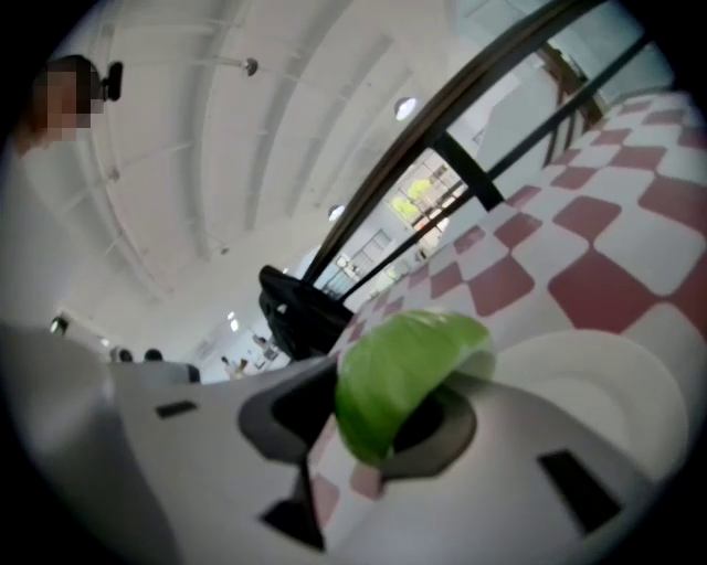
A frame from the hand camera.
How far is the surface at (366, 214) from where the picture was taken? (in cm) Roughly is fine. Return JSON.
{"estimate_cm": 54}
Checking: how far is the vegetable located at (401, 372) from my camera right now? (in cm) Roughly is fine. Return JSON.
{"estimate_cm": 7}
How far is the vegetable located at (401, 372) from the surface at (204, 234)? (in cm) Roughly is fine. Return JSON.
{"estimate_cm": 425}
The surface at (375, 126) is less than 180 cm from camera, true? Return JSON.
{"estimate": false}
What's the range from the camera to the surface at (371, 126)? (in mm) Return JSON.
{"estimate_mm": 3879}
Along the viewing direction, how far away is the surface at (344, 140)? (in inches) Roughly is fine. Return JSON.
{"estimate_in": 157}
